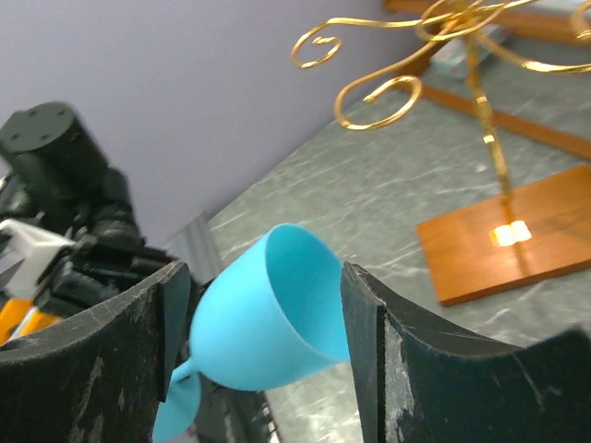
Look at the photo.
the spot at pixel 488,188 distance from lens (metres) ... 0.554
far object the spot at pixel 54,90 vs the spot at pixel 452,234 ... spot at pixel 54,90
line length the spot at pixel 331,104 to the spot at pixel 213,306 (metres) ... 0.671
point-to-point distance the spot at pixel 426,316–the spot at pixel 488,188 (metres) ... 0.522
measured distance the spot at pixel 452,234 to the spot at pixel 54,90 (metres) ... 0.633
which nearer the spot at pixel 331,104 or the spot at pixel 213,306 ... spot at pixel 213,306
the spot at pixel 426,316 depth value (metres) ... 0.092
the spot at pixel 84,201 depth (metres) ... 0.339
